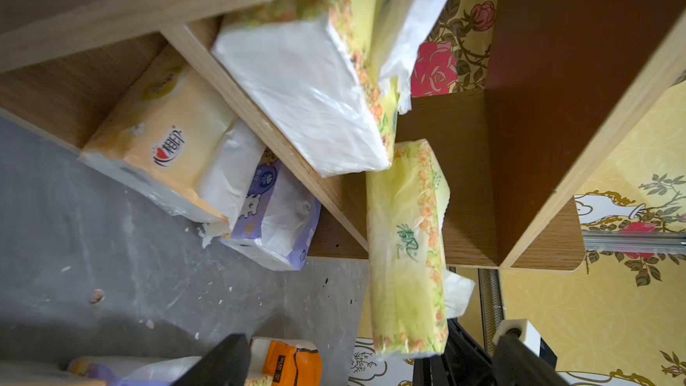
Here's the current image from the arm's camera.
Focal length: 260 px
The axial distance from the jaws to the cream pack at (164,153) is 11.2 centimetres.
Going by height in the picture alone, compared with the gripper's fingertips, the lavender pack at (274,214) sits higher.
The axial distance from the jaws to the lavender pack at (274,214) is 16.5 centimetres.
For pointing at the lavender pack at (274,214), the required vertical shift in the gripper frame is down.
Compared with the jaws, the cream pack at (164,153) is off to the left.
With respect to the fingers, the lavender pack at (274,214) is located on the left.
